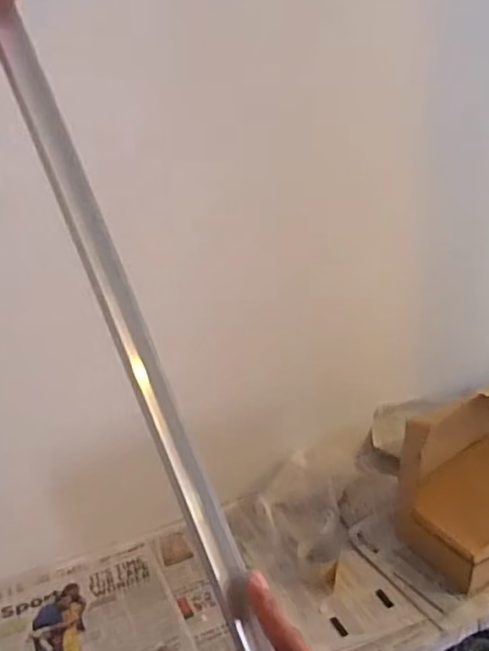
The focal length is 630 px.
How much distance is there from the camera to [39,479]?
1294 millimetres

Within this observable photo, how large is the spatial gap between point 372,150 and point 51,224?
0.775 m

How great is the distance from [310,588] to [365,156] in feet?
3.357

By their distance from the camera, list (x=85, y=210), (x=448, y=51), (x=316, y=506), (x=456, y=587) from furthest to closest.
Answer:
(x=448, y=51) → (x=316, y=506) → (x=456, y=587) → (x=85, y=210)

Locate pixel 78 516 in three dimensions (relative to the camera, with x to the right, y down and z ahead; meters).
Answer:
(-0.342, 0.398, 1.294)

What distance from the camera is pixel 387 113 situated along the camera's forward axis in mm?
1527

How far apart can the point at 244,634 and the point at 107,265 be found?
234 millimetres

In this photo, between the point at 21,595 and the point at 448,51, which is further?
the point at 448,51

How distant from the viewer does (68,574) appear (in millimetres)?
1234

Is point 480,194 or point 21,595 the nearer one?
point 21,595

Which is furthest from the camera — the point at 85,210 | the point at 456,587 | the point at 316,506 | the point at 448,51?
the point at 448,51

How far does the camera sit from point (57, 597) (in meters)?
1.171

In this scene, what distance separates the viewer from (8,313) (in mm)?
1297

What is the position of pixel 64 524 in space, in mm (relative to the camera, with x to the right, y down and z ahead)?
(-368, 411, 1286)

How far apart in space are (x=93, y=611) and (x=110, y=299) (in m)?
0.946

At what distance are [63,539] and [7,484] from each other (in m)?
0.160

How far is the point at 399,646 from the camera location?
39.80 inches

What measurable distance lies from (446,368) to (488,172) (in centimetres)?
52.1

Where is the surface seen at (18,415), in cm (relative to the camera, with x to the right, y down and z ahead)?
(-45.6, 18.6, 129.8)

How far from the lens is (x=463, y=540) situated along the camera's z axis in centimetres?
109.2

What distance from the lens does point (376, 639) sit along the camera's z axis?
1044mm

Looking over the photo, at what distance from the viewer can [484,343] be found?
1691mm

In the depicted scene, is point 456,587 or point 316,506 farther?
point 316,506
